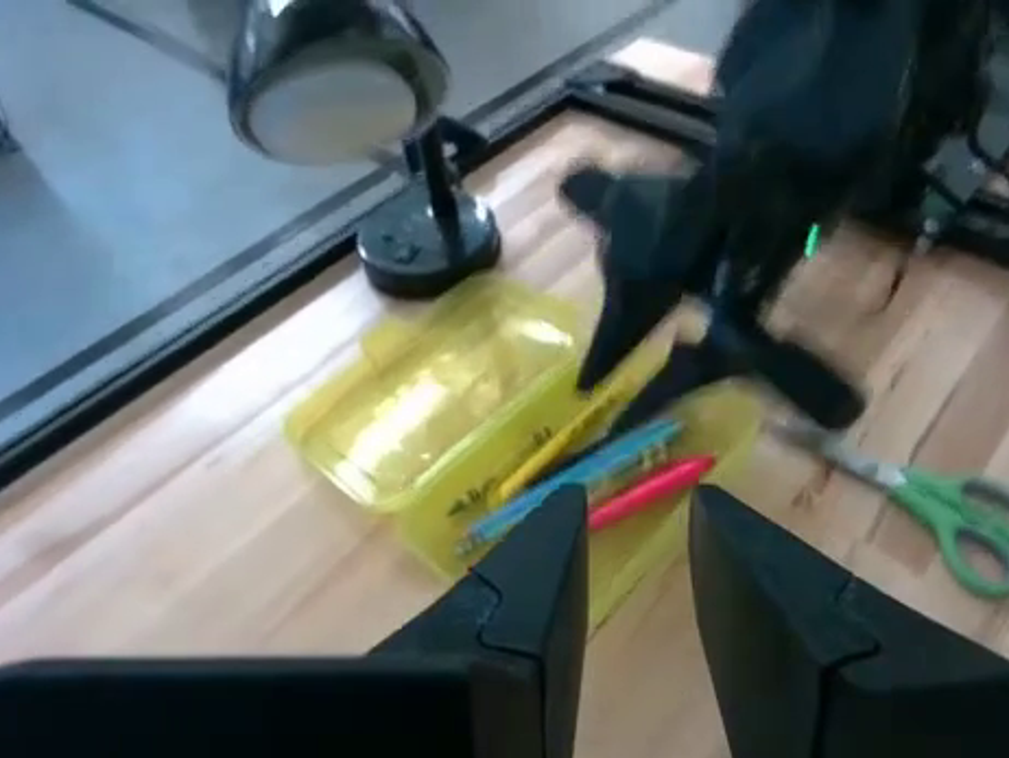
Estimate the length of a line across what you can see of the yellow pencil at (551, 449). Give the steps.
Real span ≈ 13.2 cm
Opposite edges: (491, 507), (620, 385)
Span in pixels = sqrt((620 - 491)^2 + (507 - 385)^2) = 178 px
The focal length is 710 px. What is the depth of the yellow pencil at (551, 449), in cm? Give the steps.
Depth = focal length * real span / span in pixels = 710 * 13.2 / 178 = 52.7 cm
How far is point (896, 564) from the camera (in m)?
0.43
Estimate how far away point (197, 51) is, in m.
3.03
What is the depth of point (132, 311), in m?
1.99
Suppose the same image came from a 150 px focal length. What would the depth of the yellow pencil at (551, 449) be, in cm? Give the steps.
Depth = focal length * real span / span in pixels = 150 * 13.2 / 178 = 11.1 cm
